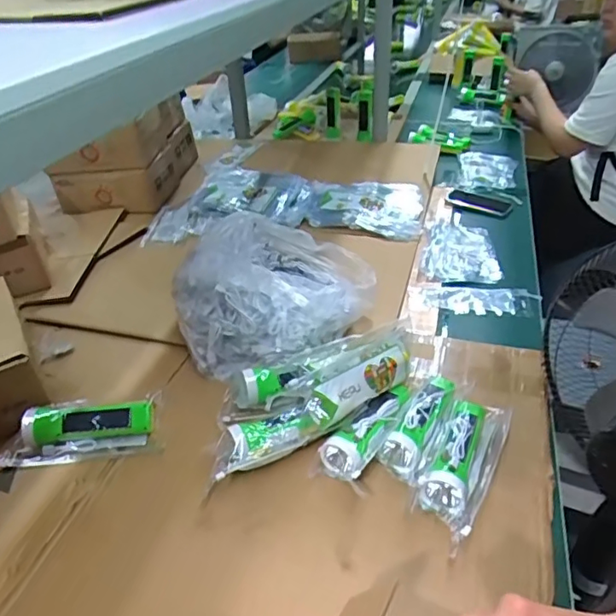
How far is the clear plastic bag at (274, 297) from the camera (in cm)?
92.9
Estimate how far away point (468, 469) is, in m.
0.67
